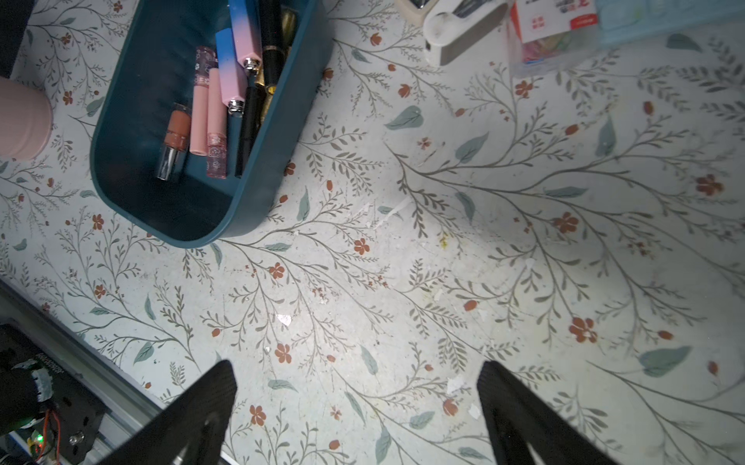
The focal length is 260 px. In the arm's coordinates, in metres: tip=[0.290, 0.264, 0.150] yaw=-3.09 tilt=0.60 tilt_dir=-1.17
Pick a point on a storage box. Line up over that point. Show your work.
Storage box: pixel (200, 209)
Where the gripper would land: (397, 305)
Offset right in the image ~ -0.200 m
Offset up in the image ~ 0.082 m
Image right, in the arm's axes = (cos(yaw), sin(yaw)) = (cos(-3.09), sin(-3.09)) = (-0.999, -0.052)
Image up, in the arm's axes = (-sin(yaw), cos(yaw)) = (0.052, -0.999)
Move = offset right * image right + offset up * image up = -0.200 * (-0.999, -0.052) + 0.082 * (0.052, -0.999) = (0.204, -0.072) m
New position = tip + move = (0.290, 0.264) + (0.204, -0.072) = (0.494, 0.192) m
Distance to move = sqrt(0.204**2 + (-0.072)**2) = 0.216 m
Lined up to begin with (within 0.02 m)? 0.216 >= 0.02, so no
